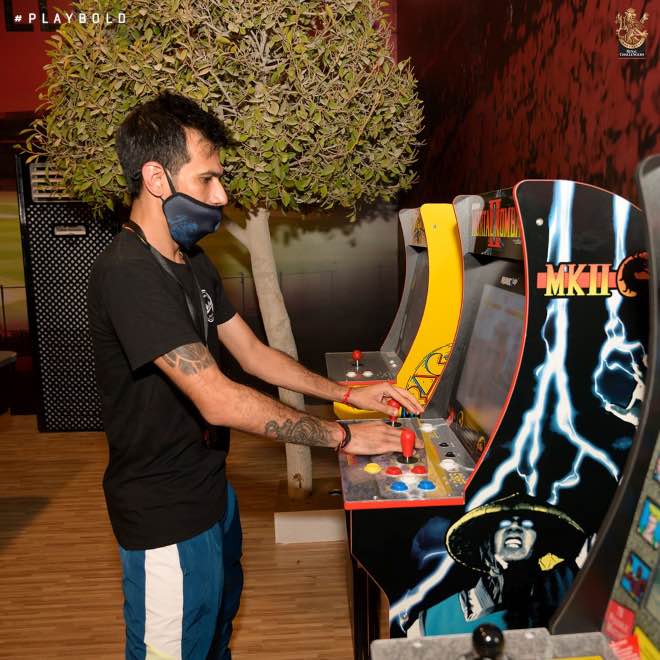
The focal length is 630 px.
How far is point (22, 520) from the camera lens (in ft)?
11.5

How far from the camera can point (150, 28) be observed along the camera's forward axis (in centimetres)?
254

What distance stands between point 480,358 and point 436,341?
23.2 inches

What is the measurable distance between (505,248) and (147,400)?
881 mm

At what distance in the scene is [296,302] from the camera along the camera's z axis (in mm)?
5199

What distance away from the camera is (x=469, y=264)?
184 centimetres

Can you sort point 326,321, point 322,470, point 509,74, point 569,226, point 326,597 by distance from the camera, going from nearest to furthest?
point 569,226
point 509,74
point 326,597
point 322,470
point 326,321

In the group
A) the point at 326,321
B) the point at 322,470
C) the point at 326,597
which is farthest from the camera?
the point at 326,321

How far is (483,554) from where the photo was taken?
1.40m

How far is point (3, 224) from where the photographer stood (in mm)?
5188

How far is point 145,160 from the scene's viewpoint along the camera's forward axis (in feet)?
4.81

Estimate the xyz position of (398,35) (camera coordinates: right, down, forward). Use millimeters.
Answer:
(495, -2128, 4586)

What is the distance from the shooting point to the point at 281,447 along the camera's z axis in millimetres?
4660

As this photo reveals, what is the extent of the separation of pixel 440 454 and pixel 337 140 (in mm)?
1608

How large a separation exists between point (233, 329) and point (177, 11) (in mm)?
1326

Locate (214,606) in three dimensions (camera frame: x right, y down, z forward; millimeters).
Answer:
(-274, 657, 1508)

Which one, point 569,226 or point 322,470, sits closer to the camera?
point 569,226

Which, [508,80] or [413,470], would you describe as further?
[508,80]

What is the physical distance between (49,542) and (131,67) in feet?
7.70

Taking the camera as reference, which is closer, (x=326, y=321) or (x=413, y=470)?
(x=413, y=470)

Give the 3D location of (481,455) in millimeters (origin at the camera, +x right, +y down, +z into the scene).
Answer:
(327, 271, 1371)

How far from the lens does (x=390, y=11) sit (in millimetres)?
4633

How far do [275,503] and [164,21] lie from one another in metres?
2.49
